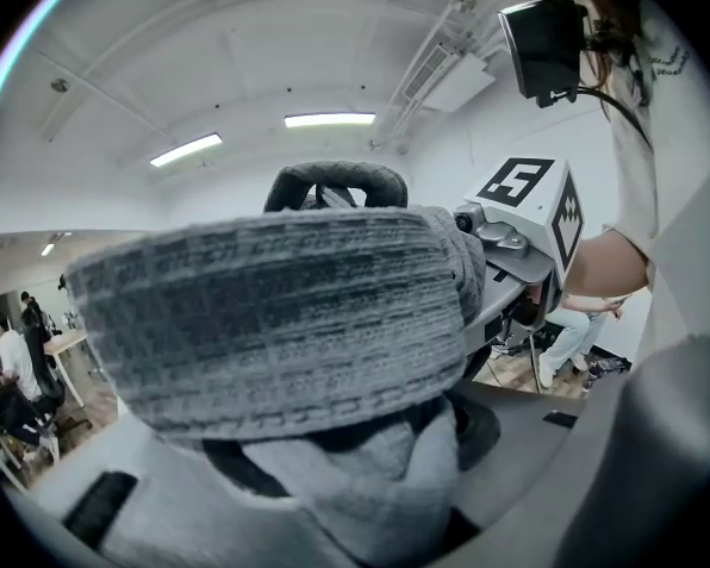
Along the camera's viewing axis, point 241,170 is 9.6 ft out.
The estimated depth of point 242,210 from the camera is 10.2 ft.
In camera coordinates, point 242,200 has a depth of 10.1 ft.
The actual distance between point 241,170 and point 242,200 is close to 2.1 ft.
